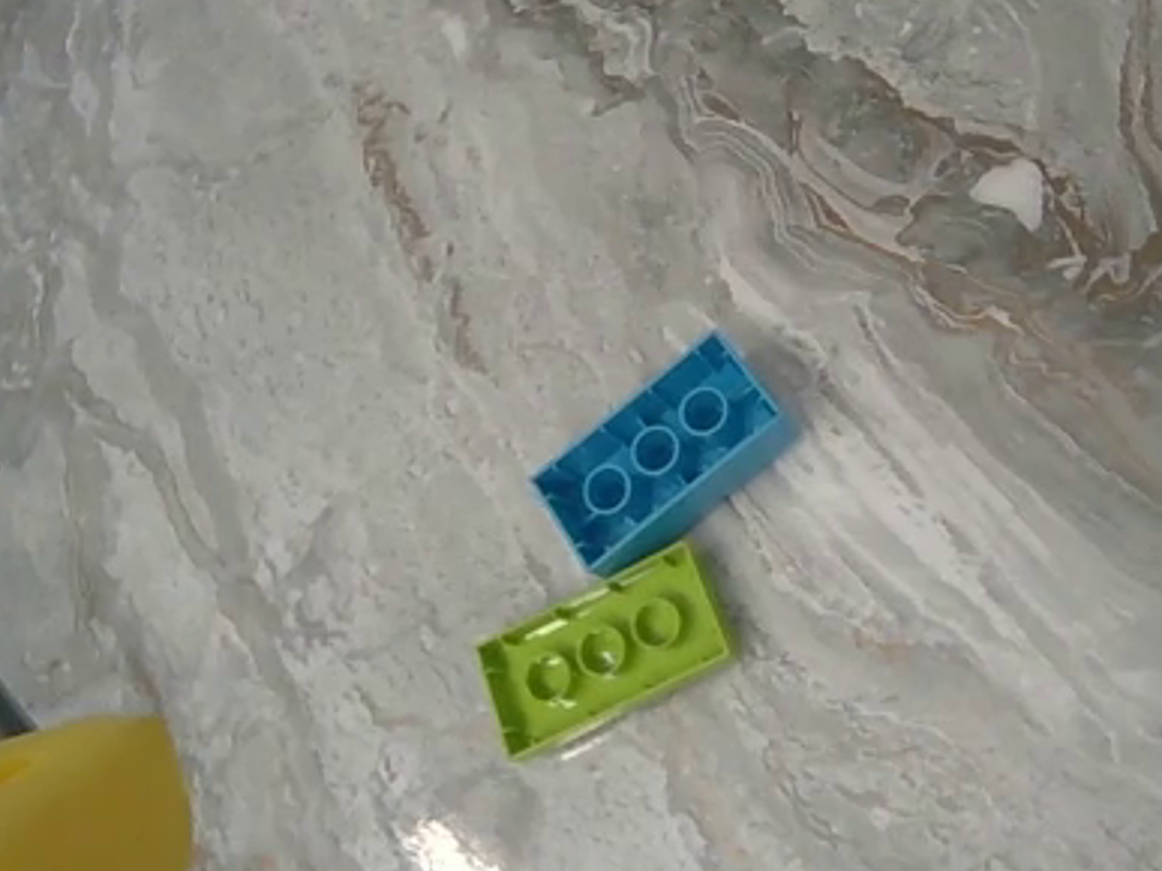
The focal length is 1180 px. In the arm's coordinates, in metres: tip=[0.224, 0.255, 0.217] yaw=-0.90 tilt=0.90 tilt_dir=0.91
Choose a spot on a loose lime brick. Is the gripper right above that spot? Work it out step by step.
Loose lime brick: pixel (605, 650)
Going straight down, the gripper lands at: (1010, 811)
Gap right in the picture ≈ -0.097 m
Gap up in the picture ≈ 0.041 m
Picture right, in the arm's axes = (cos(yaw), sin(yaw)) = (cos(-0.90), sin(-0.90)) = (0.622, -0.783)
Picture up, in the arm's axes = (-sin(yaw), cos(yaw)) = (0.783, 0.622)
Move = gap right × picture right + gap up × picture up = -0.097 × (0.622, -0.783) + 0.041 × (0.783, 0.622) = (-0.028, 0.101) m
Goal = tip + move = (0.224, 0.255) + (-0.028, 0.101) = (0.196, 0.356) m
Length of the move = √((-0.028)² + 0.101²) = 0.105 m
Lined up (within 0.02 m)? 0.105 ≥ 0.02, so no
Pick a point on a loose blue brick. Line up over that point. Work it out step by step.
Loose blue brick: pixel (659, 452)
Going straight down, the gripper lands at: (1010, 811)
Gap right in the picture ≈ -0.079 m
Gap up in the picture ≈ 0.090 m
Picture right, in the arm's axes = (cos(yaw), sin(yaw)) = (cos(-0.90), sin(-0.90)) = (0.622, -0.783)
Picture up, in the arm's axes = (-sin(yaw), cos(yaw)) = (0.783, 0.622)
Move = gap right × picture right + gap up × picture up = -0.079 × (0.622, -0.783) + 0.090 × (0.783, 0.622) = (0.021, 0.118) m
Goal = tip + move = (0.224, 0.255) + (0.021, 0.118) = (0.245, 0.373) m
Length of the move = √(0.021² + 0.118²) = 0.120 m
Lined up to begin with (within 0.02 m)? 0.120 ≥ 0.02, so no
